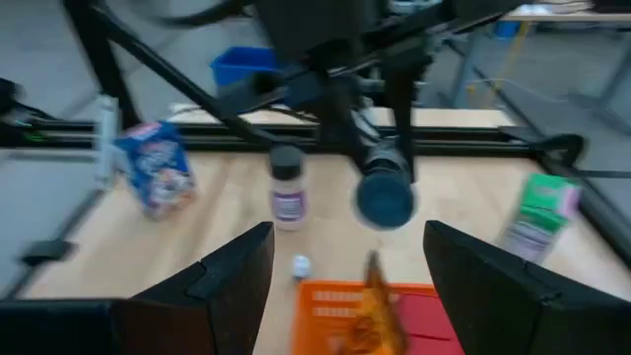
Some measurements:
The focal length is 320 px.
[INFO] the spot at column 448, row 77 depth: 2.854 meters
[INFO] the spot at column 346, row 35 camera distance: 0.142 meters
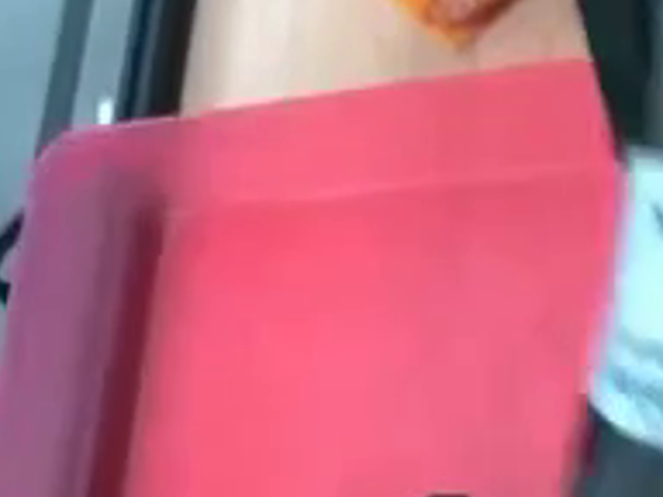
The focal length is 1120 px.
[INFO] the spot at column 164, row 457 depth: 0.483 meters
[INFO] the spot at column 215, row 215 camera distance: 0.509 meters
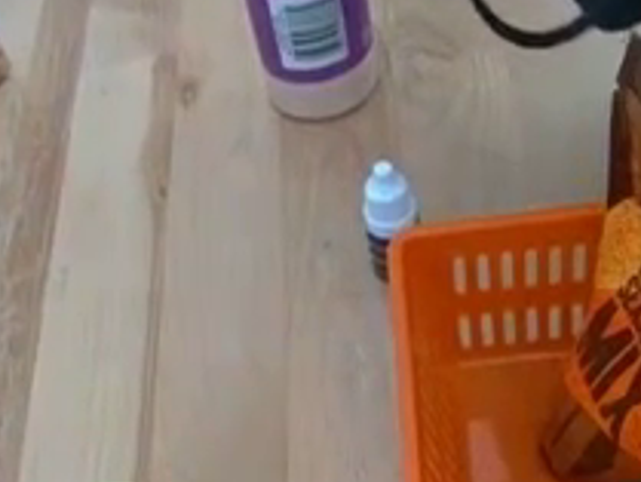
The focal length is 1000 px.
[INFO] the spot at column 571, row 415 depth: 0.282 meters
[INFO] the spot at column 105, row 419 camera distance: 0.339 meters
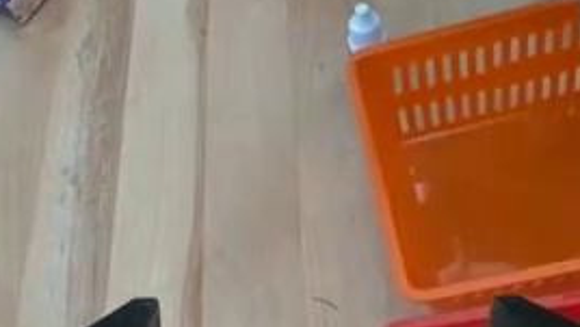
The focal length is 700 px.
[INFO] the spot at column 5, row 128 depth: 0.397 meters
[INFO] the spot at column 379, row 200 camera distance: 0.255 meters
